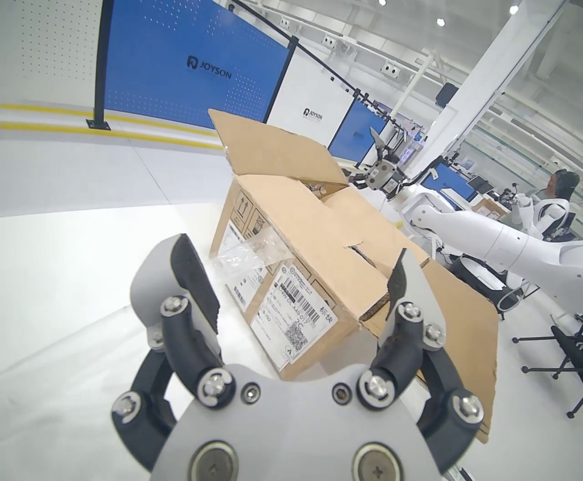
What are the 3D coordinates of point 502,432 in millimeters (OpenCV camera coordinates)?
(1301, 1222, 1193)

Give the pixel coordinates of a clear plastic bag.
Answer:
(245, 254)

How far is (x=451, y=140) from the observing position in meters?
5.50

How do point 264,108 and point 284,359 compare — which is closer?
point 284,359

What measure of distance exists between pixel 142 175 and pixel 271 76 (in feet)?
5.20

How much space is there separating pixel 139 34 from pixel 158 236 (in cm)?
182.9

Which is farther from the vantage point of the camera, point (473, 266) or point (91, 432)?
point (473, 266)

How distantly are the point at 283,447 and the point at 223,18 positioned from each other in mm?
2318

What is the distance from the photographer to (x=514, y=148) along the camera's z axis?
18.032 ft

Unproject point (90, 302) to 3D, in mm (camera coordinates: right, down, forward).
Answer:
(-244, 73, 244)

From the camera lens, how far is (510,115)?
5386 millimetres

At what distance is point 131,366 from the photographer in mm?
222

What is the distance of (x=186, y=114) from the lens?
1.85m

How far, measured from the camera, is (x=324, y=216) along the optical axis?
0.999ft

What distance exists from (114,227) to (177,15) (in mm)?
1891

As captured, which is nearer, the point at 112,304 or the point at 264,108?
the point at 112,304

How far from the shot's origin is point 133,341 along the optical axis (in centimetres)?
23.9

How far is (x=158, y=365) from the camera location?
75 millimetres
